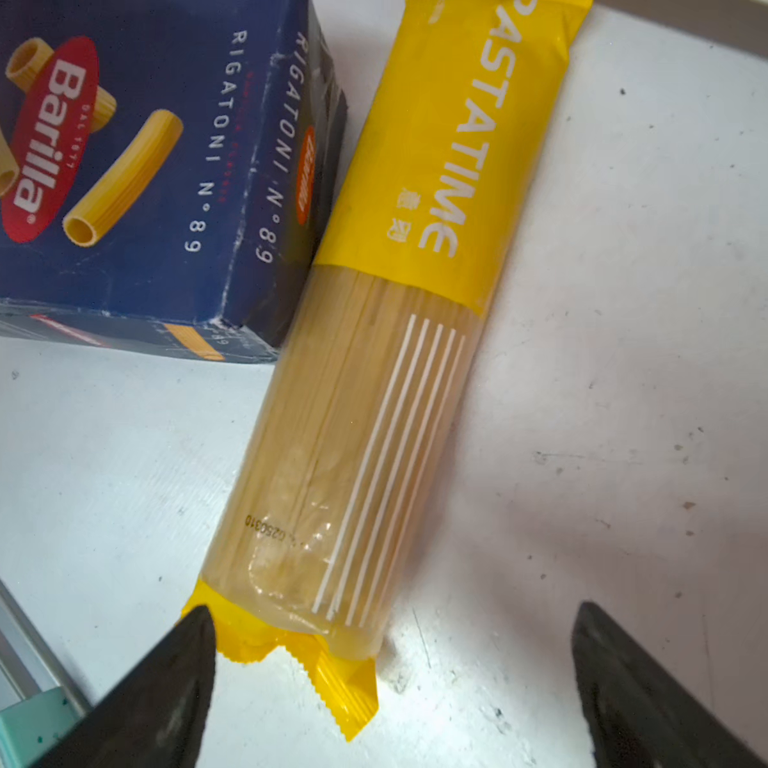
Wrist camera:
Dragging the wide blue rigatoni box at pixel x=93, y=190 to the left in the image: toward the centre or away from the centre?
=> Away from the centre.
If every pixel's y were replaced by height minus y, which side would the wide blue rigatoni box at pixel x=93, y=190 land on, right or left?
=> Left.
